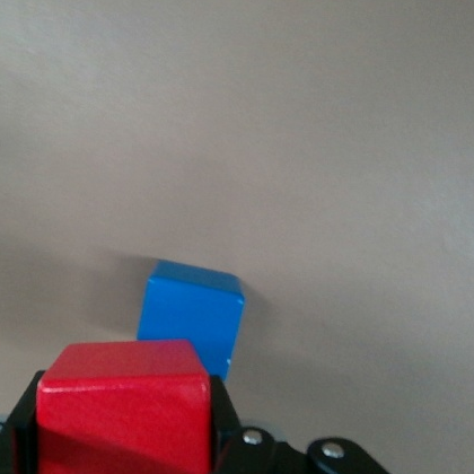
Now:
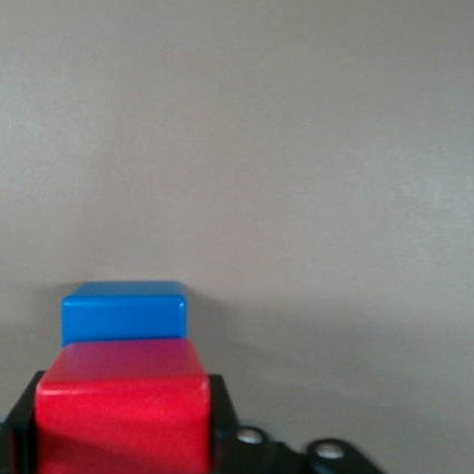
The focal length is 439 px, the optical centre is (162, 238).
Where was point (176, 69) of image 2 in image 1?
[275, 97]
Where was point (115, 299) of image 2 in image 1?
[190, 286]
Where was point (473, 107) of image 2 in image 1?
out of view
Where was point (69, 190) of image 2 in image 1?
[163, 182]
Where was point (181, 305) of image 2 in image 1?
[239, 301]
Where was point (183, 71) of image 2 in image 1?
[280, 101]
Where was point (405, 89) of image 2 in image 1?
[473, 154]
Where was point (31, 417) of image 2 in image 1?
on the gripper
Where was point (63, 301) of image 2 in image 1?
[148, 278]
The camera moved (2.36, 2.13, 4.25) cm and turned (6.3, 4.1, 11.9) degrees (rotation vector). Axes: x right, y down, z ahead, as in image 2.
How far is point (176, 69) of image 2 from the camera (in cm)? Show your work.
In image 1: (275, 97)
Lens distortion: small
Without the rotation = (275, 97) rotated by (-6.3, -4.1, -11.9) degrees = (214, 134)
Parallax in y = 134 - 69 = 65 px
Pixels from centre = 134 - 238 = -104 px
Depth = (focal length * move down - pixels from centre * move ahead) / parallax = (439 * 2.13 - (-104) * 4.25) / 65 = (935.07 - (-442)) / 65 = 1377.07 / 65 = 21.2 cm
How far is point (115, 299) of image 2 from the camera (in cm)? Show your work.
In image 1: (190, 286)
Lens distortion: small
Without the rotation = (190, 286) rotated by (-6.3, -4.1, -11.9) degrees = (173, 331)
Parallax in x = 173 - 115 = 58 px
Pixels from centre = 173 - 162 = 11 px
Depth = (focal length * move right - pixels from centre * move ahead) / parallax = (439 * 2.36 - 11 * 4.25) / 58 = (1036.04 - 46.75) / 58 = 989.29 / 58 = 17.1 cm
